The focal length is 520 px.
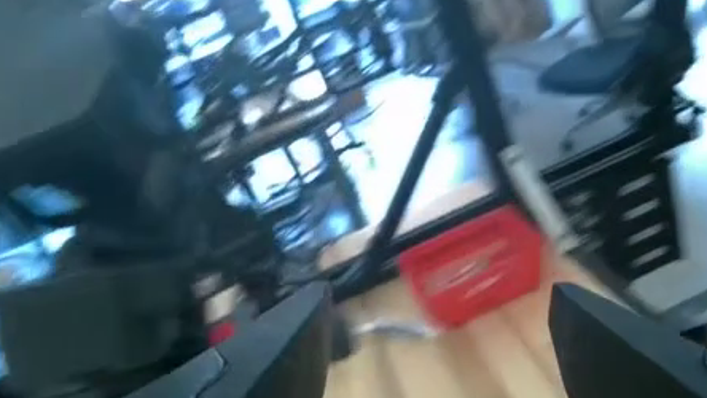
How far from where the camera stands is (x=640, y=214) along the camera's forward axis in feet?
2.30

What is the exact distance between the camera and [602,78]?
2.27 m

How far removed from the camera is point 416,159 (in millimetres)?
657

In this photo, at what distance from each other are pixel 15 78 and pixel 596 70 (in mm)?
2590

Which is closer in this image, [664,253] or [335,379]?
[335,379]

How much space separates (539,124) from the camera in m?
2.77

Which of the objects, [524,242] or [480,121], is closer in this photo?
[524,242]

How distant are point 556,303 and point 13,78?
0.18m

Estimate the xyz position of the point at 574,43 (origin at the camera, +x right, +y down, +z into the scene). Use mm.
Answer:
(1266, -892, 2856)

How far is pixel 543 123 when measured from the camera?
2745 mm

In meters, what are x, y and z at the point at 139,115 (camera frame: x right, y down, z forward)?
(-0.080, -0.032, 0.204)

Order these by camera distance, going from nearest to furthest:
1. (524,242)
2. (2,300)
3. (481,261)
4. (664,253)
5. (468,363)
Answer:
(2,300), (468,363), (524,242), (481,261), (664,253)

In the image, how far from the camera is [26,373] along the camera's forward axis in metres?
0.18

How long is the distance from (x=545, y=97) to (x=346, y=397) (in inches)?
101.27

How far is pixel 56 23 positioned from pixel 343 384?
0.47 metres

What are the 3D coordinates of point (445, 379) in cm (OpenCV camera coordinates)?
(9.1, 17.9, 50.2)

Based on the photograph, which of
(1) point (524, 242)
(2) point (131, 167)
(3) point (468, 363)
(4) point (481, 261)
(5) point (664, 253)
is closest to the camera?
(2) point (131, 167)

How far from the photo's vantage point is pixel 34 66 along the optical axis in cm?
17.8

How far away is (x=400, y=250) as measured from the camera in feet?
2.30

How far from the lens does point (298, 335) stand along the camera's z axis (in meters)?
0.08

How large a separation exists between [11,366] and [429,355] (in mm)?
426

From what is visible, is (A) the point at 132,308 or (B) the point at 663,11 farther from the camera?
(B) the point at 663,11

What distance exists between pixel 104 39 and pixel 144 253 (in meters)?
0.09
